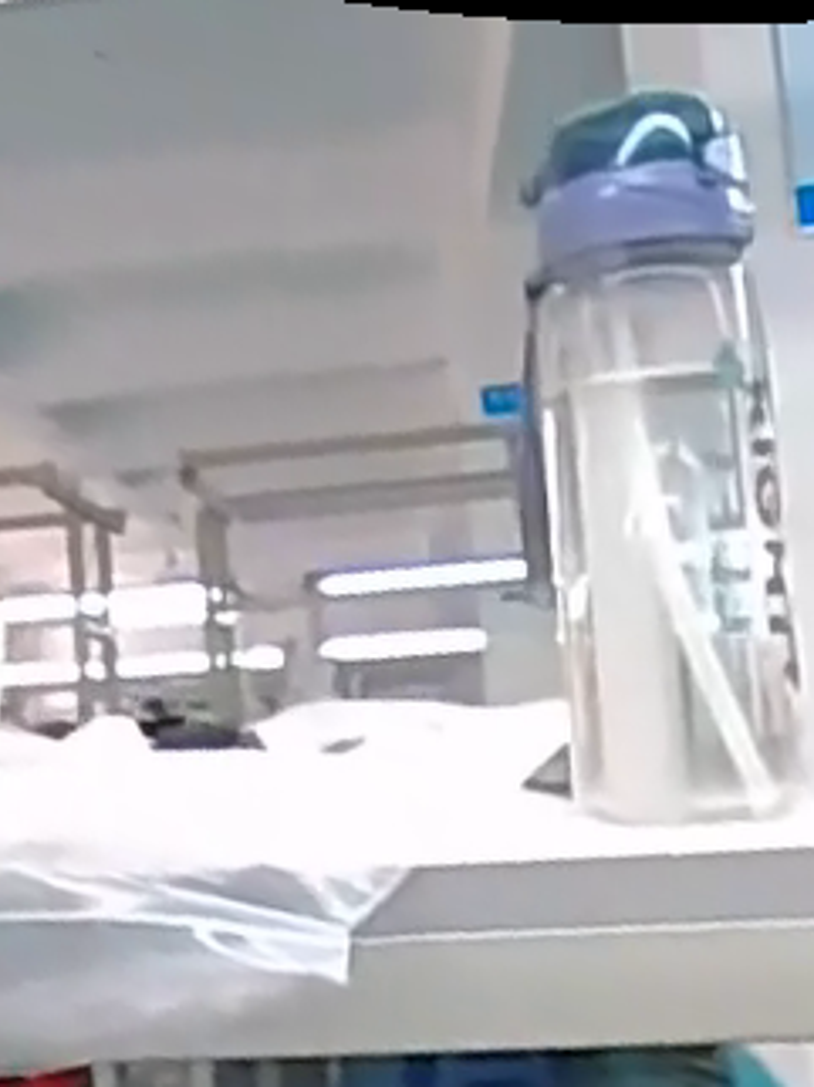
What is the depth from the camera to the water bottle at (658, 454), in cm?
62.1
